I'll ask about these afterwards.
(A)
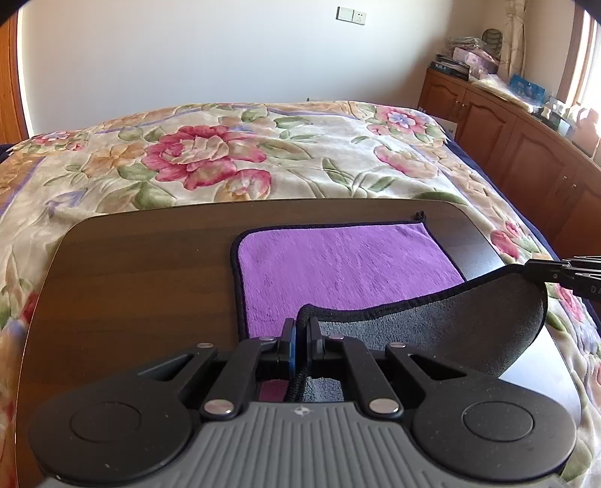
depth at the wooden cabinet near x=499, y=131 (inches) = 38.8
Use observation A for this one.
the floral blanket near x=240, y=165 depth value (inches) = 18.9
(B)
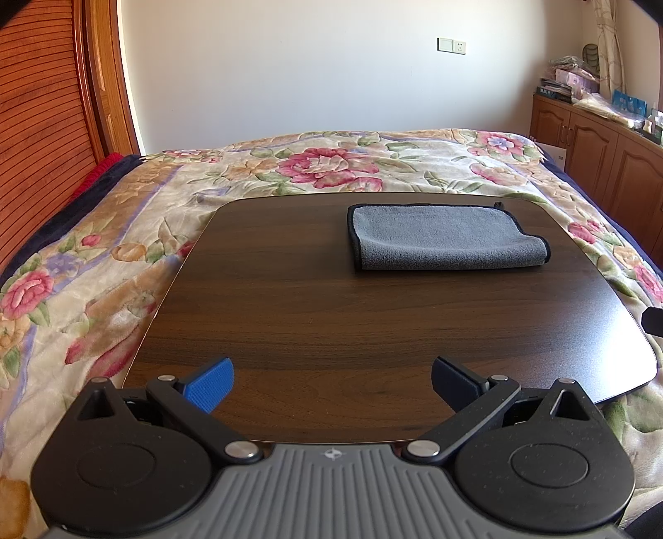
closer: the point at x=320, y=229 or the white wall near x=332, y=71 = point at x=320, y=229
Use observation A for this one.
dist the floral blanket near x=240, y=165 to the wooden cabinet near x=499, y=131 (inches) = 48.8
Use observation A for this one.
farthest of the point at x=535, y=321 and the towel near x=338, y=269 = towel near x=338, y=269
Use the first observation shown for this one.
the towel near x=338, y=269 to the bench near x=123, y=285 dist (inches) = 9.3
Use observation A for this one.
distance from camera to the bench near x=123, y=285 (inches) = 9.9
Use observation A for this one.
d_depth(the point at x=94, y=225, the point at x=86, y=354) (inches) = 4.6
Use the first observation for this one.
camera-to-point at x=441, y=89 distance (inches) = 50.4
